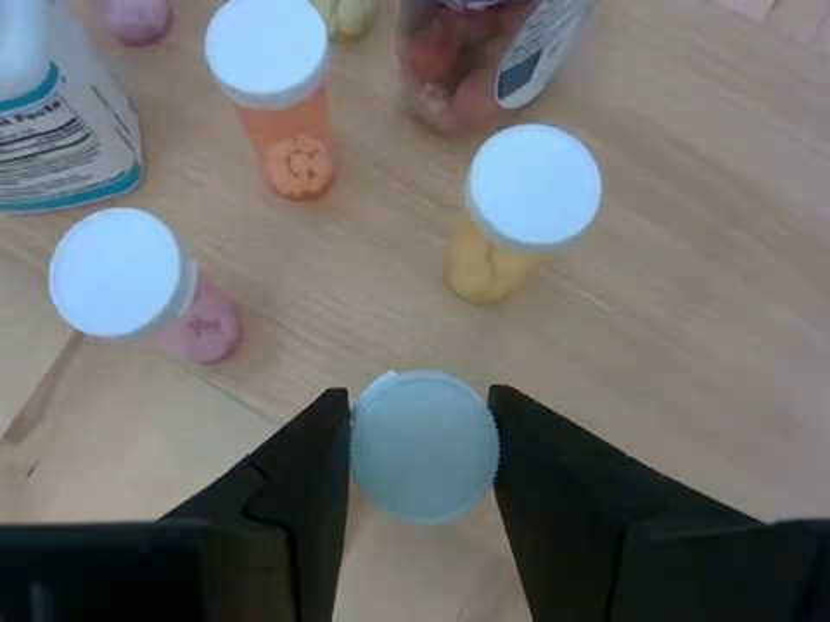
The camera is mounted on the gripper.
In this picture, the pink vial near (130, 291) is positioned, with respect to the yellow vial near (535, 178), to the left.
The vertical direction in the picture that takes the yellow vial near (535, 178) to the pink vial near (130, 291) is down.
